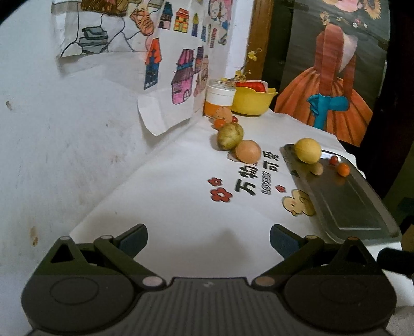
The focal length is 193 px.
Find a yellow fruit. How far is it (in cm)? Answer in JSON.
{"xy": [308, 150], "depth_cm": 37.0}
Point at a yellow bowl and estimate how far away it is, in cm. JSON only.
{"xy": [252, 102], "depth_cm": 56.1}
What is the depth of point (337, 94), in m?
0.786
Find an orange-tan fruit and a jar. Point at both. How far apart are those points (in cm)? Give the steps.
Orange-tan fruit: pixel (248, 151), depth ≈ 33.9 cm
Jar: pixel (221, 96), depth ≈ 49.8 cm
Difference across the image ≈ 18.2 cm
Depth difference = 49.8 − 33.9 = 15.9 cm
Straight-line distance = √(difference across the image² + depth difference²) = √(18.2² + 15.9²) = 24.2 cm
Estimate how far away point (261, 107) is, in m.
0.589
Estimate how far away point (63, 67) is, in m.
0.111
